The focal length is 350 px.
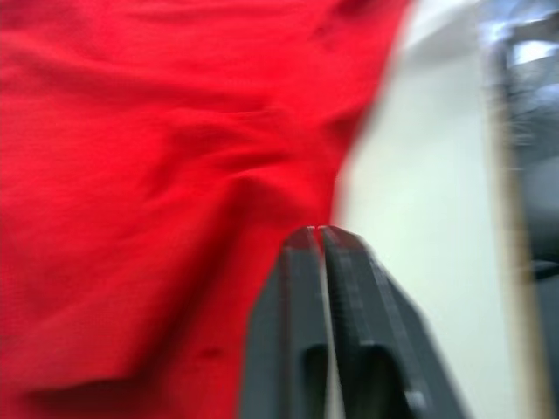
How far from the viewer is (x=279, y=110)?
160mm

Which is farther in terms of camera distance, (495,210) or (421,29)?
(421,29)

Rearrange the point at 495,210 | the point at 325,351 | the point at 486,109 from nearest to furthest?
the point at 325,351 < the point at 495,210 < the point at 486,109

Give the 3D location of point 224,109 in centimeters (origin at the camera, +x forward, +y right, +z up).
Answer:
(17.1, -2.8, 4.9)

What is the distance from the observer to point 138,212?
133 millimetres

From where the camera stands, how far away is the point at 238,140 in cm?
15.4

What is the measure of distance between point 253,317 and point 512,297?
0.101m

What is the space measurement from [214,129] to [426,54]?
0.138 m

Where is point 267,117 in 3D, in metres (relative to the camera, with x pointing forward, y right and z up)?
(0.158, -0.005, 0.042)

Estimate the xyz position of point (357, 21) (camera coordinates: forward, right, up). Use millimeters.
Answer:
(211, 48, 116)

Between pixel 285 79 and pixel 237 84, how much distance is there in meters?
0.025

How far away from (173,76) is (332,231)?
5.74 inches

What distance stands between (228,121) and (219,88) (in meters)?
0.029

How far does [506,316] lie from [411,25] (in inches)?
7.11

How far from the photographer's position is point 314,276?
7.0cm

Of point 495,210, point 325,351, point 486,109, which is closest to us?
point 325,351

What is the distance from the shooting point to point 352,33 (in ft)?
0.672

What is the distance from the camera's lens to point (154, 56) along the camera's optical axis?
0.201 m

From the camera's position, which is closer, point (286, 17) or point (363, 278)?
point (363, 278)

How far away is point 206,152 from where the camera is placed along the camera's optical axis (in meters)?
0.154

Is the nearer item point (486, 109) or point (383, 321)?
point (383, 321)

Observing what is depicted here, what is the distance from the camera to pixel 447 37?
0.697 ft

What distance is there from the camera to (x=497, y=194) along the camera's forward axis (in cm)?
14.9
